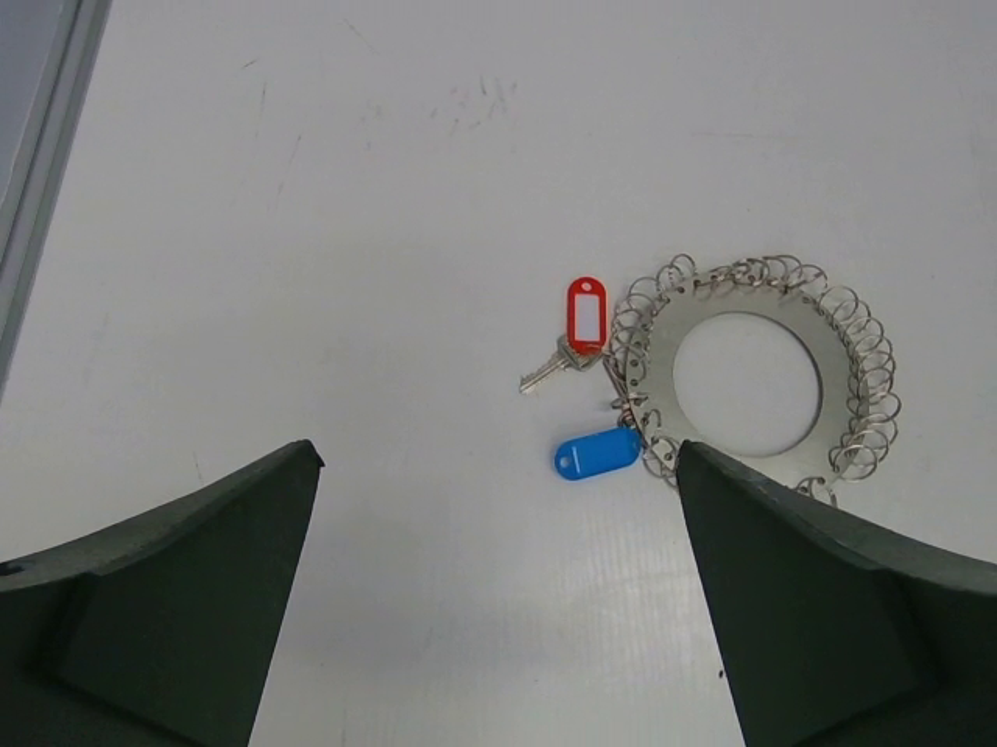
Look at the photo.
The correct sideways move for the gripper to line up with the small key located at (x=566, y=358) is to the right.
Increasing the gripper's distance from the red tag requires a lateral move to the left.
